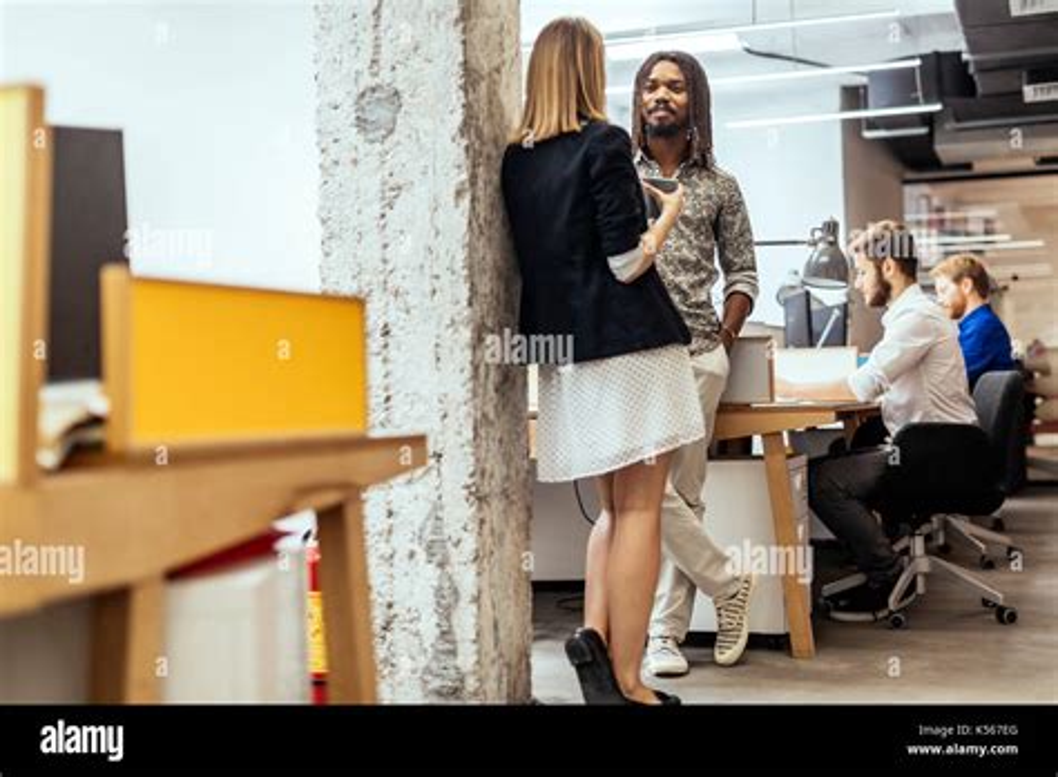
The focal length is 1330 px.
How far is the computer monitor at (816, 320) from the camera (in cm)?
575.4
